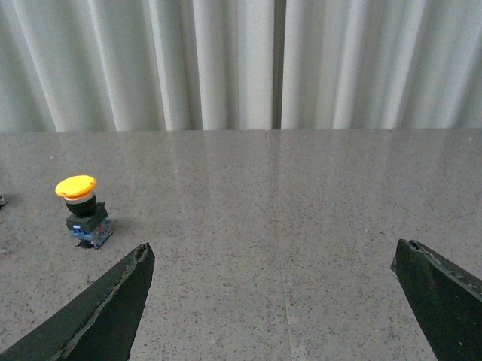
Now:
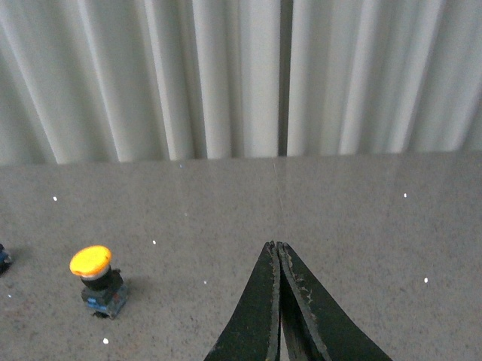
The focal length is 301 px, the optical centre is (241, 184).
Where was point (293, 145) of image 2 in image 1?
[287, 120]
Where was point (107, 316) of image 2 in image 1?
[91, 246]
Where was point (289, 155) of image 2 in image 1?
[283, 128]
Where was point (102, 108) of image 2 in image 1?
[102, 78]
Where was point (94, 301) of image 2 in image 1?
[79, 227]
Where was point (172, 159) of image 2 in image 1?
[168, 129]
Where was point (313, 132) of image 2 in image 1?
[307, 107]
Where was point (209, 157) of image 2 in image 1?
[205, 129]
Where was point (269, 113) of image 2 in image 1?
[264, 84]
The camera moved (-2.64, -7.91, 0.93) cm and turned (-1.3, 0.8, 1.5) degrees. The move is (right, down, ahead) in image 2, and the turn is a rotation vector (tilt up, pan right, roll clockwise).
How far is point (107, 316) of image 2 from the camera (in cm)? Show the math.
Match in image 1: (91, 246)
Lens distortion: small
Without the rotation = (91, 246) rotated by (1.3, -0.8, -1.5) degrees = (88, 243)
Parallax in y = 243 - 316 = -73 px
Pixels from centre = 243 - 184 = 59 px
Depth = (focal length · move down - pixels from centre · move ahead) / parallax = (301 · (-7.91) - 59 · 0.93) / (-73) = (-2380.91 - 54.87) / (-73) = -2435.78 / (-73) = 33.4 cm
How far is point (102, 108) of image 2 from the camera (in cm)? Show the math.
Match in image 1: (102, 78)
Lens distortion: small
Without the rotation = (102, 78) rotated by (1.3, -0.8, -1.5) degrees = (93, 73)
Parallax in y = 73 - 108 = -35 px
Pixels from centre = 73 - 184 = -111 px
Depth = (focal length · move down - pixels from centre · move ahead) / parallax = (301 · (-7.91) - (-111) · 0.93) / (-35) = (-2380.91 - (-103.23)) / (-35) = -2277.68 / (-35) = 65.1 cm
